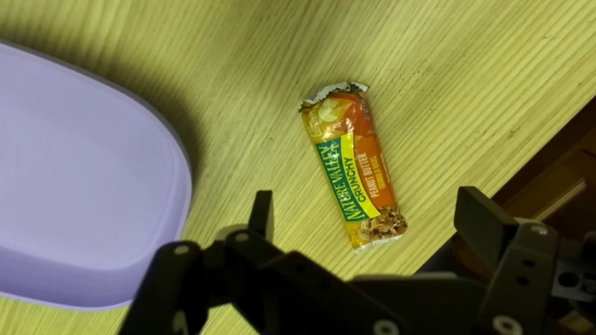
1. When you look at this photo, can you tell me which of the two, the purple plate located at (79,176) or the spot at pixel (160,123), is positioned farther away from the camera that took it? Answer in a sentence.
For the purple plate located at (79,176) versus the spot at pixel (160,123), the deeper object is the purple plate located at (79,176).
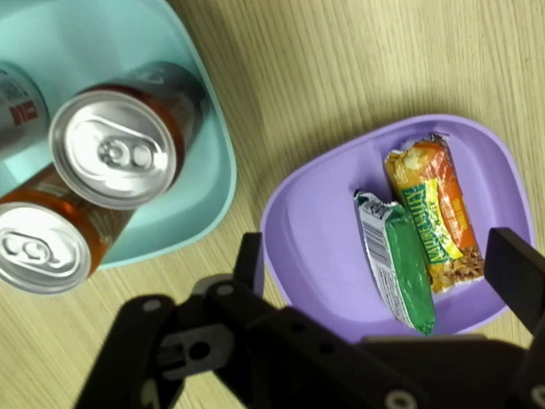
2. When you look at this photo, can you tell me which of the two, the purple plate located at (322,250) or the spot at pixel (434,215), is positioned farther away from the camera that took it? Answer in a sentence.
For the purple plate located at (322,250) versus the spot at pixel (434,215), the deeper object is the purple plate located at (322,250).
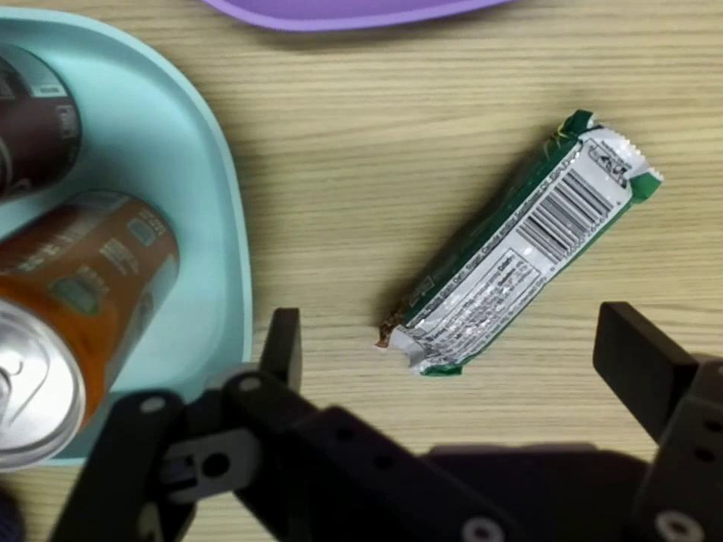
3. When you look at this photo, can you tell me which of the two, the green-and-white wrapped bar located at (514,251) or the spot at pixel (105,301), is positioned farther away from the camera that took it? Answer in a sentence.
For the green-and-white wrapped bar located at (514,251) versus the spot at pixel (105,301), the deeper object is the green-and-white wrapped bar located at (514,251).
